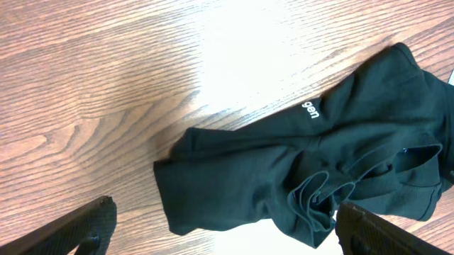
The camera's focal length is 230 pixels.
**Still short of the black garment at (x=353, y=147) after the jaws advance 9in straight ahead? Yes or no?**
No

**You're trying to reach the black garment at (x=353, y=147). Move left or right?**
Right

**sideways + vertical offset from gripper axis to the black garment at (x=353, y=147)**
Right by 6.1in / down by 2.9in

